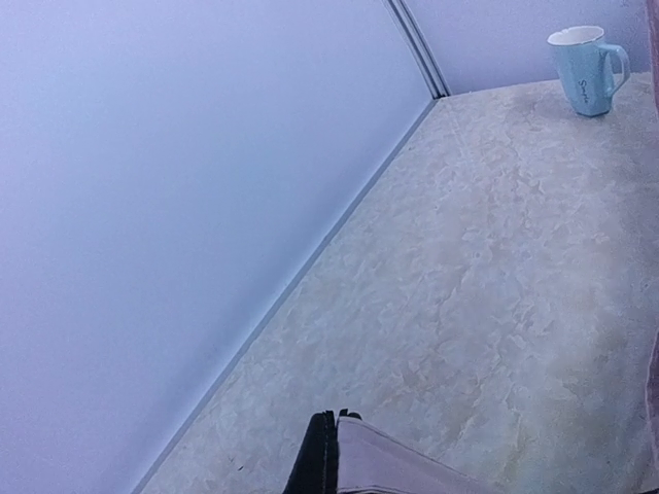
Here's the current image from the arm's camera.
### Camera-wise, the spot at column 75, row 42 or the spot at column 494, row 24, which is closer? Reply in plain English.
It's the spot at column 75, row 42.

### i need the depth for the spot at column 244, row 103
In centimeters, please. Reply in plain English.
That's 44.8 centimetres.

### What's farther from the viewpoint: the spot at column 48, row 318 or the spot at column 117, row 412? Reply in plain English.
The spot at column 117, row 412.

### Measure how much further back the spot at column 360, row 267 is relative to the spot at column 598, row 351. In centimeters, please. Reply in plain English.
My estimate is 22.5 centimetres.

